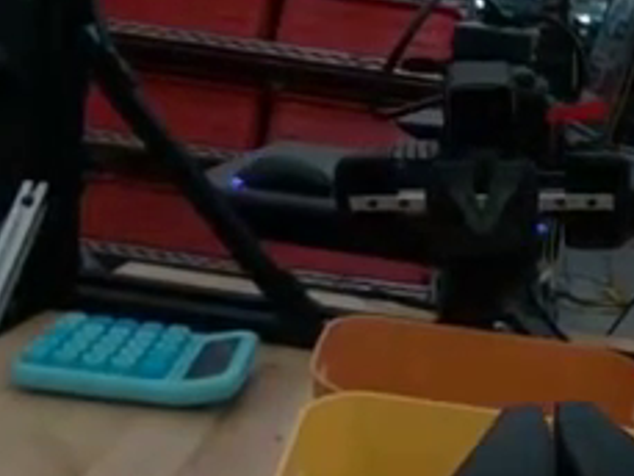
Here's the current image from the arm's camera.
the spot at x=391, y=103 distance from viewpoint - 263.7 centimeters
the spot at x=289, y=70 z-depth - 266.8 centimeters
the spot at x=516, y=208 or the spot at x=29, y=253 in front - The spot at x=516, y=208
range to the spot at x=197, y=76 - 274.8 centimeters
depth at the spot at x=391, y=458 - 46.2 centimeters
